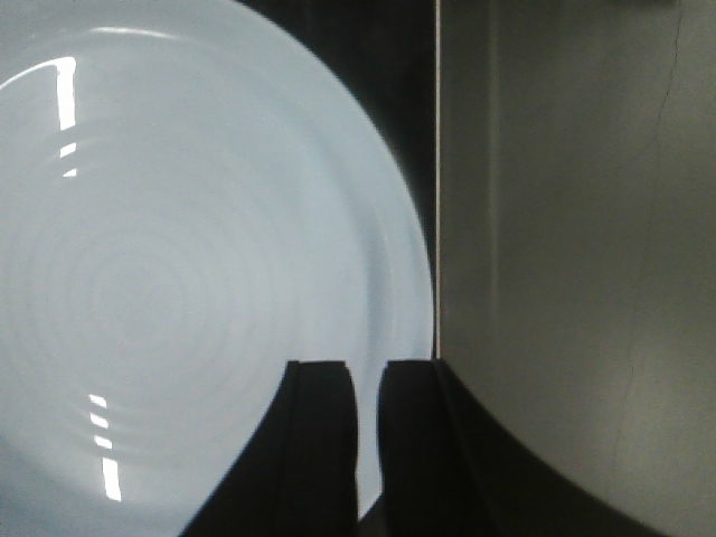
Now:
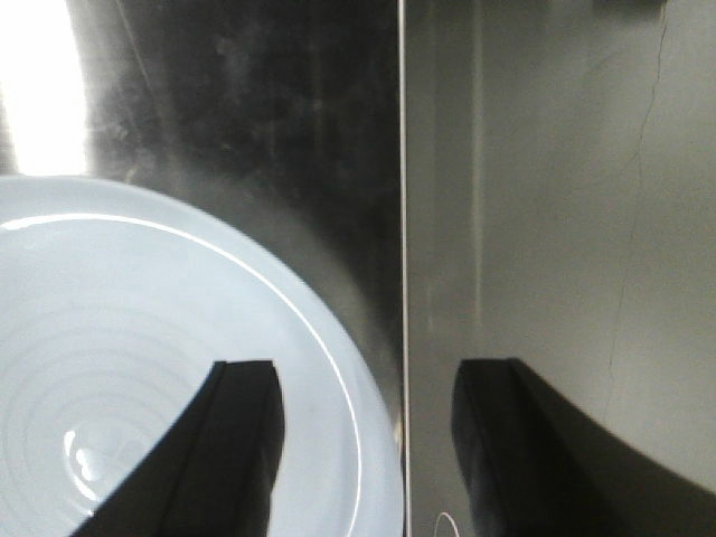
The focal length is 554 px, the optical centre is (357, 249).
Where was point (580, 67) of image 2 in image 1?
[596, 52]
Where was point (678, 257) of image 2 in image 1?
[699, 244]
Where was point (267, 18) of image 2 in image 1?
out of view
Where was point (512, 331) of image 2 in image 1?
[530, 319]
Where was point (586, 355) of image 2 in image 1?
[606, 343]
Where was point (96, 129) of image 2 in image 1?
out of view
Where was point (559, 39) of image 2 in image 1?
[575, 24]
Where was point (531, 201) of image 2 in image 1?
[549, 187]
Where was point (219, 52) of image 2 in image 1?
out of view
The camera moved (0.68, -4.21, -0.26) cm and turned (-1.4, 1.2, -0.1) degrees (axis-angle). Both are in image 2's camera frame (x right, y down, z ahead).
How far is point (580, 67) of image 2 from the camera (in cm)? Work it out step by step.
Same point in image 1: (596, 52)
Lens distortion: small
Corrected for the turn = (596, 52) rotated by (1.4, -1.2, 0.1) degrees = (585, 39)
Shift in y = 39 - 67 = -28 px
Pixels from centre = 39 - 249 = -210 px
Depth = (focal length * move down - pixels from centre * move ahead) / shift = (554 * (-4.21) - (-210) * (-0.26)) / (-28) = (-2332.34 - 54.6) / (-28) = -2386.94 / (-28) = 85.2 cm
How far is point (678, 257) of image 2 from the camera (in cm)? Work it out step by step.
Same point in image 1: (699, 244)
Lens distortion: small
Corrected for the turn = (699, 244) rotated by (1.4, -1.2, 0.1) degrees = (683, 231)
Shift in y = 231 - 257 = -26 px
Pixels from centre = 231 - 249 = -18 px
Depth = (focal length * move down - pixels from centre * move ahead) / shift = (554 * (-4.21) - (-18) * (-0.26)) / (-26) = (-2332.34 - 4.68) / (-26) = -2337.02 / (-26) = 89.9 cm
